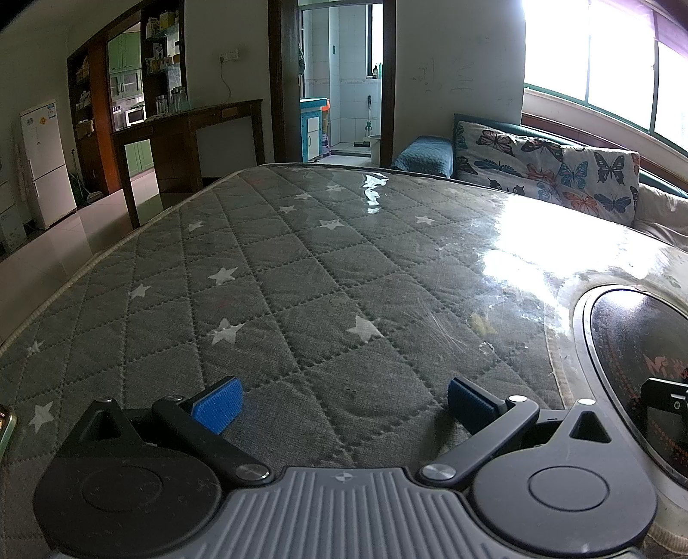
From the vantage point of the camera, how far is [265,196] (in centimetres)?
39.8

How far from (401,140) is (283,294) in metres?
1.861

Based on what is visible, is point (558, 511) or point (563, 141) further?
point (563, 141)

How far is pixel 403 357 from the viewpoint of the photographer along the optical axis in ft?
0.582

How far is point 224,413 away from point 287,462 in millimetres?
35

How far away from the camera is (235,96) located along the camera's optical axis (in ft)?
6.258

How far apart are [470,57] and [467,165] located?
735mm

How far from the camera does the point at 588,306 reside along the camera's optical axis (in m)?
0.219

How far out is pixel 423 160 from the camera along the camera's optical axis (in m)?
1.097

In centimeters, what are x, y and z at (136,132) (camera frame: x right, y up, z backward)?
(-130.5, 105.5, -147.5)

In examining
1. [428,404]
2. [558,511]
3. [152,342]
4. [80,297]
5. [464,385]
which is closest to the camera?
[558,511]

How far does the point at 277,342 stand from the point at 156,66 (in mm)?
3285

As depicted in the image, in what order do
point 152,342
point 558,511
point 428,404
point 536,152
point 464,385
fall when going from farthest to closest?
point 536,152 > point 152,342 > point 428,404 > point 464,385 > point 558,511

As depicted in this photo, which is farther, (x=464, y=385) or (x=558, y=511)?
(x=464, y=385)

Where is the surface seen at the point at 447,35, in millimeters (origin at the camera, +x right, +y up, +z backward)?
(589, 1533, -1297)

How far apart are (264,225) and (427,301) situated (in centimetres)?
18.9

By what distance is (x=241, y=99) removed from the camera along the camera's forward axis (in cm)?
191.4

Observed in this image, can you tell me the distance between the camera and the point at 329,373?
6.58 inches

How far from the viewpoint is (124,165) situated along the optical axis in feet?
5.396

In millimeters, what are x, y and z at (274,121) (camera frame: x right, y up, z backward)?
(-501, 1285, -1982)

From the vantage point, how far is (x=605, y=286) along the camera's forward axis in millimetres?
244

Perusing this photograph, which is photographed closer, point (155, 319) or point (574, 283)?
point (155, 319)

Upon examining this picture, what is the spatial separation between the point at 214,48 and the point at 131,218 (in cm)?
143.0
